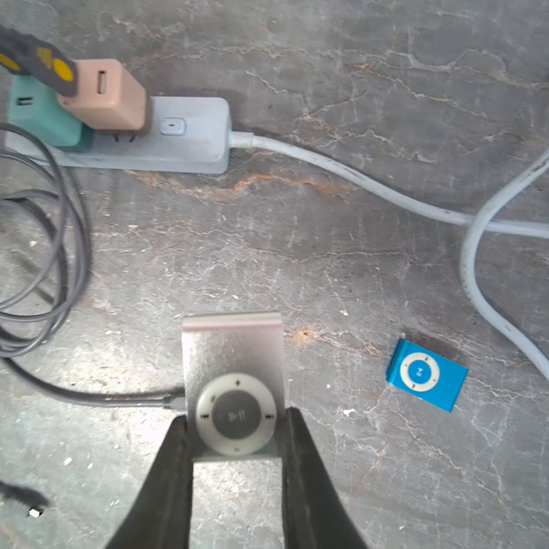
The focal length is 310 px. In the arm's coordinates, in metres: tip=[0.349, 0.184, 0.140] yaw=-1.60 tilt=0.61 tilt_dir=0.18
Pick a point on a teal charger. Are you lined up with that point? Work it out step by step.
Teal charger: pixel (36, 113)
Spot straight below the gripper: (231, 441)
Offset right in the image: about -0.128 m
Offset up in the image: about 0.146 m
Image right, in the arm's axes = (cos(yaw), sin(yaw)) = (cos(-1.60), sin(-1.60)) = (-0.029, -1.000)
Image up, in the arm's axes = (-sin(yaw), cos(yaw)) = (1.000, -0.029)
Move = offset right * image right + offset up * image up = -0.128 * (-0.029, -1.000) + 0.146 * (1.000, -0.029) = (0.150, 0.124) m
Goal = tip + move = (0.349, 0.184) + (0.150, 0.124) = (0.499, 0.308) m
Length of the move = sqrt(0.150^2 + 0.124^2) = 0.195 m
Lined up (within 0.02 m)? 0.195 >= 0.02, so no
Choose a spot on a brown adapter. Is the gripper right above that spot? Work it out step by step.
Brown adapter: pixel (109, 104)
Spot straight below the gripper: (231, 441)
Offset right in the image: about -0.081 m
Offset up in the image: about 0.148 m
Image right, in the arm's axes = (cos(yaw), sin(yaw)) = (cos(-1.60), sin(-1.60)) = (-0.029, -1.000)
Image up, in the arm's axes = (-sin(yaw), cos(yaw)) = (1.000, -0.029)
Move = offset right * image right + offset up * image up = -0.081 * (-0.029, -1.000) + 0.148 * (1.000, -0.029) = (0.150, 0.077) m
Goal = tip + move = (0.349, 0.184) + (0.150, 0.077) = (0.499, 0.261) m
Length of the move = sqrt(0.150^2 + 0.077^2) = 0.169 m
Lined up (within 0.02 m)? 0.169 >= 0.02, so no
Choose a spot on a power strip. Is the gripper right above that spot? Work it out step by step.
Power strip: pixel (185, 140)
Spot straight below the gripper: (231, 441)
Offset right in the image: about -0.047 m
Offset up in the image: about 0.147 m
Image right, in the arm's axes = (cos(yaw), sin(yaw)) = (cos(-1.60), sin(-1.60)) = (-0.029, -1.000)
Image up, in the arm's axes = (-sin(yaw), cos(yaw)) = (1.000, -0.029)
Move = offset right * image right + offset up * image up = -0.047 * (-0.029, -1.000) + 0.147 * (1.000, -0.029) = (0.148, 0.043) m
Goal = tip + move = (0.349, 0.184) + (0.148, 0.043) = (0.497, 0.227) m
Length of the move = sqrt(0.148^2 + 0.043^2) = 0.154 m
Lined up (within 0.02 m)? 0.154 >= 0.02, so no
